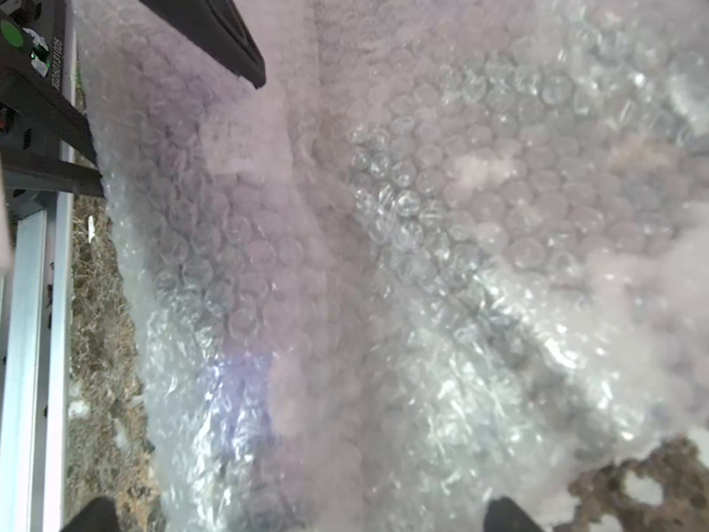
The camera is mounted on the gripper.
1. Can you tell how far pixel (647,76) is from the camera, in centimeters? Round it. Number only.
18
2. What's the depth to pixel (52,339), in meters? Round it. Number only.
0.21
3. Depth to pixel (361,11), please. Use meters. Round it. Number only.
0.23
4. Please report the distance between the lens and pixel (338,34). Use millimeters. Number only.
225
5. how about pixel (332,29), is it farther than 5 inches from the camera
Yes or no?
Yes
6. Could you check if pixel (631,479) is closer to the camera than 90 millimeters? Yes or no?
No
